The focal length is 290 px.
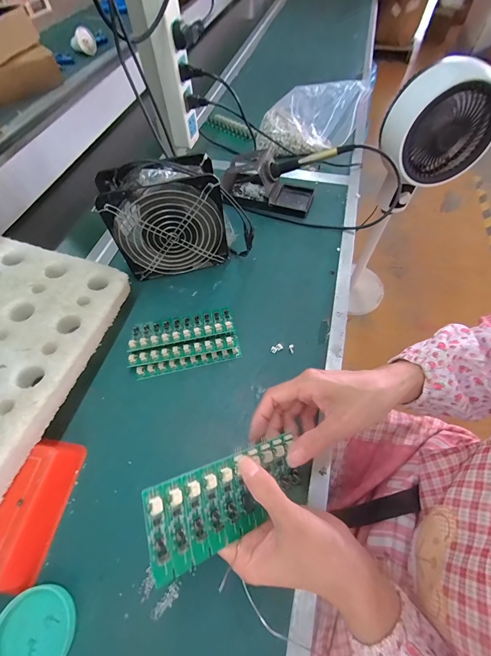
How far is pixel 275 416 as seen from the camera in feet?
0.921

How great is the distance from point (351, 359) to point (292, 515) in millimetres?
1141

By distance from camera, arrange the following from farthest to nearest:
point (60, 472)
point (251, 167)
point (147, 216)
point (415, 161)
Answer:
point (415, 161) → point (251, 167) → point (147, 216) → point (60, 472)

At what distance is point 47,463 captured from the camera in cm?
28.4

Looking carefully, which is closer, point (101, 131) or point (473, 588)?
point (473, 588)

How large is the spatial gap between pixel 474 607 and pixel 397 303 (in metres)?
1.466

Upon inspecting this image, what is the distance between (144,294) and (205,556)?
0.341 meters

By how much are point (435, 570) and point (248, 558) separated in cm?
16.4

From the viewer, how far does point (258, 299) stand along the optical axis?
42.8 centimetres

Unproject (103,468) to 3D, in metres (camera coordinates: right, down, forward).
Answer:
(-0.156, 0.154, 0.314)

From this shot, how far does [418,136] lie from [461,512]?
85.4cm

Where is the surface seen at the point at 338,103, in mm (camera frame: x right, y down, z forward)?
(170, -409, 522)

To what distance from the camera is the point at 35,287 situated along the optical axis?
0.363 meters

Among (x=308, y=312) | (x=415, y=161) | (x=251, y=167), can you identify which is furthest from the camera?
(x=415, y=161)

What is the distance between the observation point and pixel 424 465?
0.332 metres

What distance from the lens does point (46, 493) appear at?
0.278 metres

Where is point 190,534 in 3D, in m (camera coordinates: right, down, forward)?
(-0.039, 0.147, 0.203)

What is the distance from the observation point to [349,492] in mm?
422

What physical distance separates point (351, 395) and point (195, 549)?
16.7cm

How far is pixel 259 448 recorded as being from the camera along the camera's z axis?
0.248 m

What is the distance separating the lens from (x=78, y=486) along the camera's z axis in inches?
12.03

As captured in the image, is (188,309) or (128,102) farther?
(128,102)

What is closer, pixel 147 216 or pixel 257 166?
pixel 147 216
